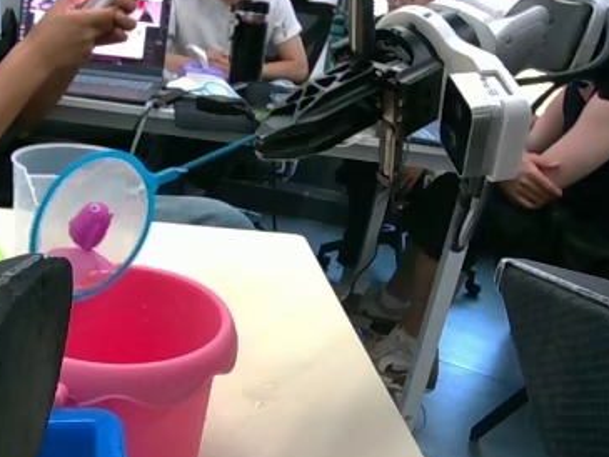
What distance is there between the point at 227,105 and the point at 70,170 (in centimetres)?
95.7

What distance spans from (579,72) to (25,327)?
0.399m

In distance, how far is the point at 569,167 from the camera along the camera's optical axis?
1236mm

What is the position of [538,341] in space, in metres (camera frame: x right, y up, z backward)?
(0.032, -0.016, -0.093)

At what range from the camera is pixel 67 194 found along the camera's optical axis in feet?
0.988

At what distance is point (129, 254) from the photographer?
0.322m

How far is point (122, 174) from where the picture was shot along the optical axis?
31.0cm

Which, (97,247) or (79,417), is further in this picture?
(97,247)

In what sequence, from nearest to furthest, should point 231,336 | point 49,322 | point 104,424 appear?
1. point 49,322
2. point 104,424
3. point 231,336

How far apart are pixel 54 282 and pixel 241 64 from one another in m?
1.393

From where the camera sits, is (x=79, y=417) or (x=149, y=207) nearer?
(x=79, y=417)

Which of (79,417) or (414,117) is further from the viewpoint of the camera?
(414,117)

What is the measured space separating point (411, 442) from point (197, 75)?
1.124 m

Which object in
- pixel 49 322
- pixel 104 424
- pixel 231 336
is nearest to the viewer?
pixel 49 322

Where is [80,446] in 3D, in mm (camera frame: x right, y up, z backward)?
(-85, -82, -241)

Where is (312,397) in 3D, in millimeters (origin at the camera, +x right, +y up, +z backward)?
(4, -109, -424)

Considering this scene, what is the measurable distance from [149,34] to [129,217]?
1163 mm

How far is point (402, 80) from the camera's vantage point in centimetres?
33.4

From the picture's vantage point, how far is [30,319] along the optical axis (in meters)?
0.079

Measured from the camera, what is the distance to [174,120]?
120.2 centimetres

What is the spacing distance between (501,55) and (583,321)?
335 mm

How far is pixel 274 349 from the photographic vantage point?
46.8cm

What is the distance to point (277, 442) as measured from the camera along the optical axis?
37.6 cm
